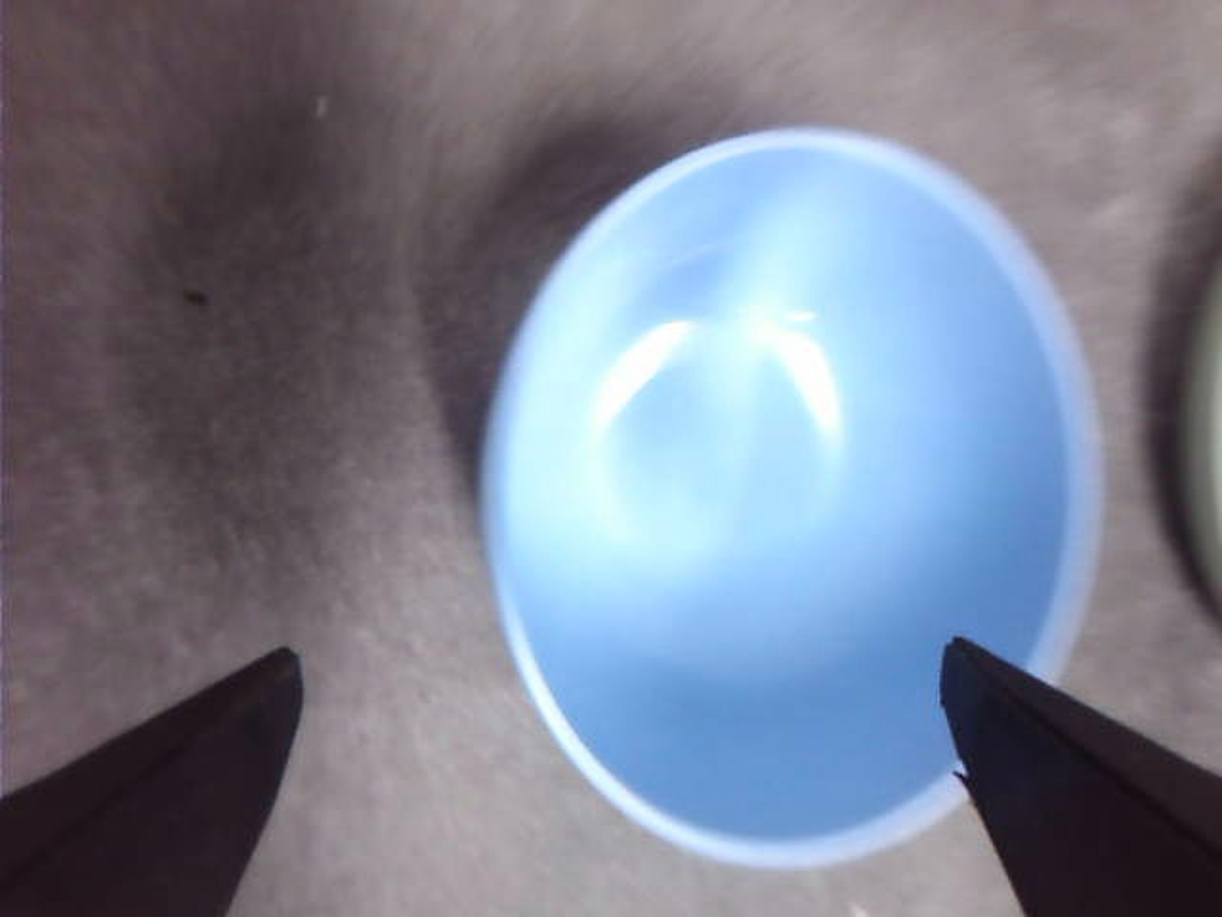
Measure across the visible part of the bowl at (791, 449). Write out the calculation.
Real span ≈ 13.9 cm
Edges: (711, 146), (876, 849)
Span in pixels = √((876 - 711)² + (849 - 146)²) = 722 px
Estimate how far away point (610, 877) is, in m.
0.210
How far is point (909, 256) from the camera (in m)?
0.191
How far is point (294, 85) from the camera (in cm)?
17.8
